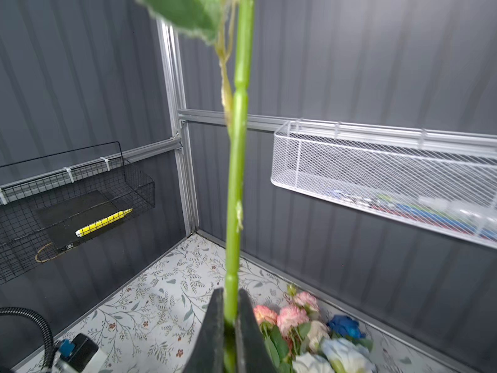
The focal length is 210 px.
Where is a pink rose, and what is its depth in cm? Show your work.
Position in the image: (292, 316)
Endpoints: (277, 325), (304, 309)
Size in the image = √((304 - 277)² + (325 - 309)²) = 31 px
Actual size ≈ 7.1 cm
Depth = focal length · actual size / size in the image = 210 · 7.1 / 31 = 48.1 cm
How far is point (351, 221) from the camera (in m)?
0.527
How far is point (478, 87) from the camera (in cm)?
32.9
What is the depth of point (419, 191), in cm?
36.9
